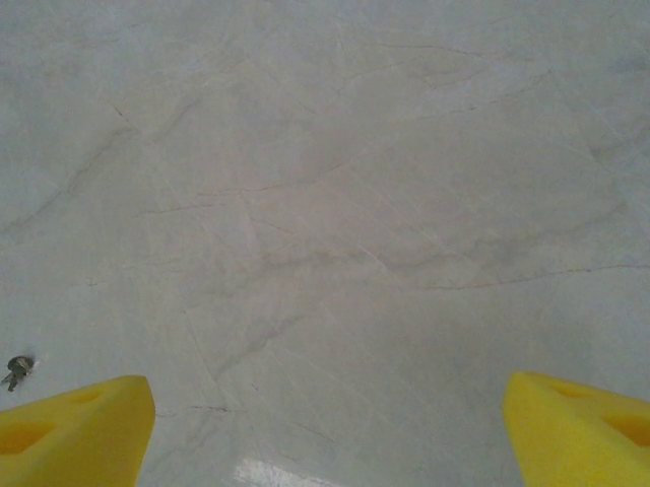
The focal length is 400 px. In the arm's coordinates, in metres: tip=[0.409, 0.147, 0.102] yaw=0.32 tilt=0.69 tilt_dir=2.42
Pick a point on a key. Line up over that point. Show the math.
Key: at (17, 371)
Where the gripper would land: (405, 347)
Offset right in the image ~ -0.273 m
Offset up in the image ~ -0.026 m
Image right, in the arm's axes = (cos(yaw), sin(yaw)) = (cos(0.32), sin(0.32)) = (0.949, 0.315)
Image up, in the arm's axes = (-sin(yaw), cos(yaw)) = (-0.315, 0.949)
Move = offset right * image right + offset up * image up = -0.273 * (0.949, 0.315) + (-0.026) * (-0.315, 0.949) = (-0.251, -0.111) m
Goal = tip + move = (0.409, 0.147) + (-0.251, -0.111) = (0.158, 0.036) m
Distance to move = sqrt((-0.251)**2 + (-0.111)**2) = 0.274 m
Lined up before the move (within 0.02 m)? 0.274 >= 0.02, so no
